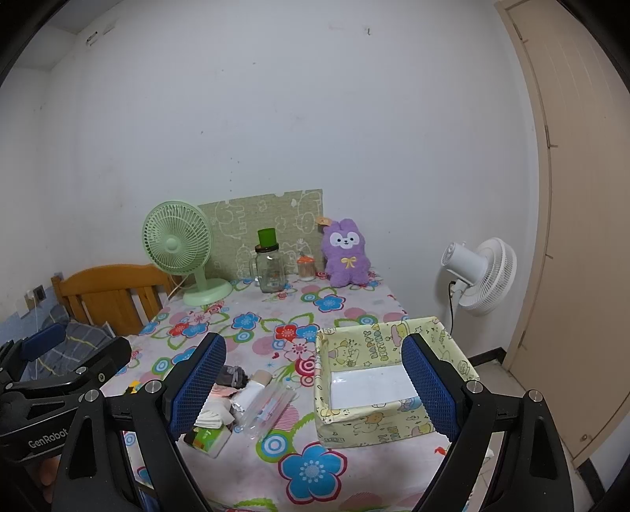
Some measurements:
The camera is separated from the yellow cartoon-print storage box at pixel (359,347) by 36.0 centimeters.
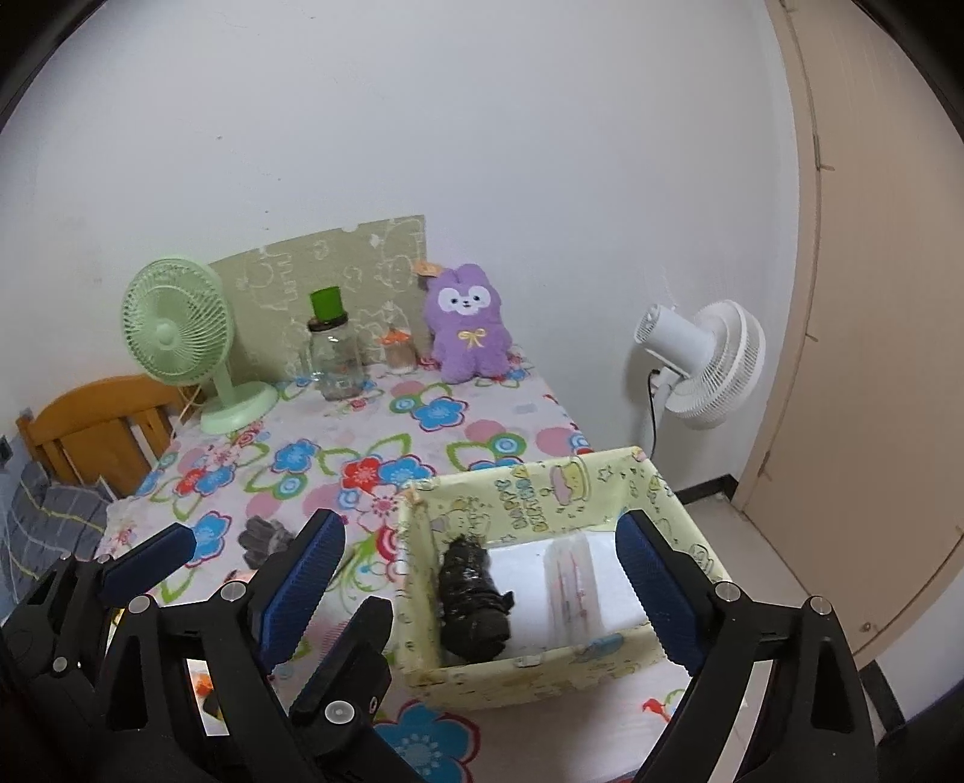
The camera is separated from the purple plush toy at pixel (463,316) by 60.6 centimeters.
